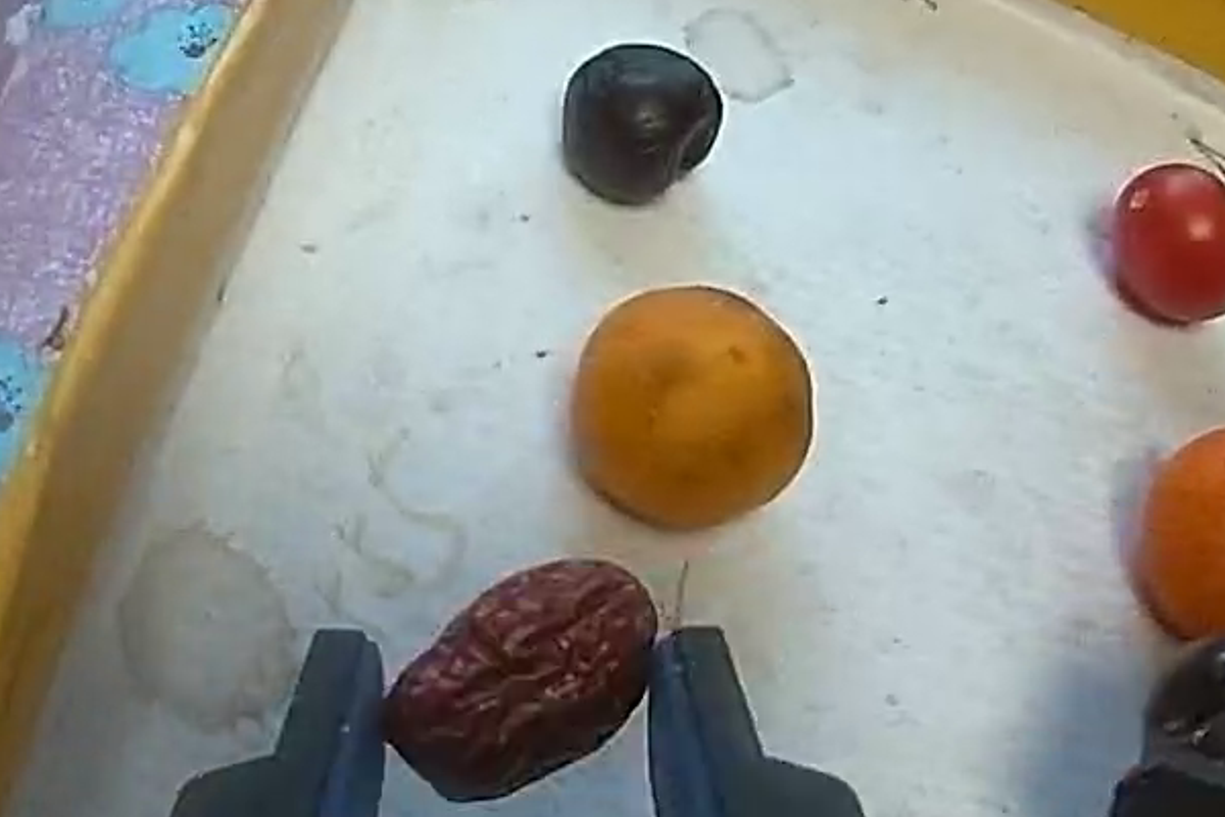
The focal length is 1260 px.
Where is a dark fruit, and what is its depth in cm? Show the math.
Position in the image: (635, 109)
Edges: (576, 178), (693, 61)
Size in the image = √((693 - 576)² + (178 - 61)²) = 165 px
Physical size ≈ 2.6 cm
Depth = focal length · physical size / size in the image = 1260 · 2.6 / 165 = 19.9 cm
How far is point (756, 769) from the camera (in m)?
0.10
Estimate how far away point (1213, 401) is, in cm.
21.9
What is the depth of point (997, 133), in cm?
24.1
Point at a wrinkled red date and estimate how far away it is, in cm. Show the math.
Position in the image: (533, 681)
Edges: (418, 774), (640, 586)
Size in the image = √((640 - 418)² + (774 - 586)²) = 291 px
Physical size ≈ 2.9 cm
Depth = focal length · physical size / size in the image = 1260 · 2.9 / 291 = 12.6 cm
